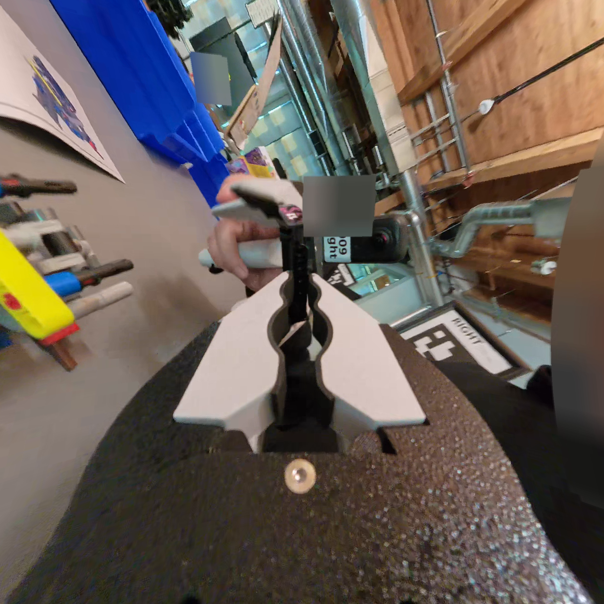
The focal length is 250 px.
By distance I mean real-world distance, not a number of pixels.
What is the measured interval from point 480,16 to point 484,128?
1113mm

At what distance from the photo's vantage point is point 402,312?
168.44 inches

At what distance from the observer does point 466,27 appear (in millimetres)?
2203

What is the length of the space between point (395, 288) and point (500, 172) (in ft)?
6.574

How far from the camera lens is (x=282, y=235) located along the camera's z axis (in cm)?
15.8

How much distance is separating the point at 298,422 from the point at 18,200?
0.955 ft

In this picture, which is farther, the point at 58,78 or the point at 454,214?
the point at 454,214

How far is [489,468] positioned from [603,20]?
3271mm

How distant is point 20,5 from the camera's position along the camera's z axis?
0.252 meters

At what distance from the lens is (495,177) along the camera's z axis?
2.630m

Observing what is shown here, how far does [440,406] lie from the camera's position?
68 mm

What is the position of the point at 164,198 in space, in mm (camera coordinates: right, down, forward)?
(-198, -148, 364)

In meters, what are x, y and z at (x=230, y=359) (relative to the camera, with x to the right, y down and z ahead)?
(-0.023, 0.018, 0.081)

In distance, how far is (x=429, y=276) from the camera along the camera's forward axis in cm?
368.0

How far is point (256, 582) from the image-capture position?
38 millimetres

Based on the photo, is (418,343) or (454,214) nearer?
(418,343)

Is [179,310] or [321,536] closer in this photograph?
[321,536]

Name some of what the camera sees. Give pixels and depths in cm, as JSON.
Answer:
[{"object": "model", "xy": [39, 294], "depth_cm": 7.1}, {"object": "open booklet", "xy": [49, 98], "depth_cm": 19.9}]
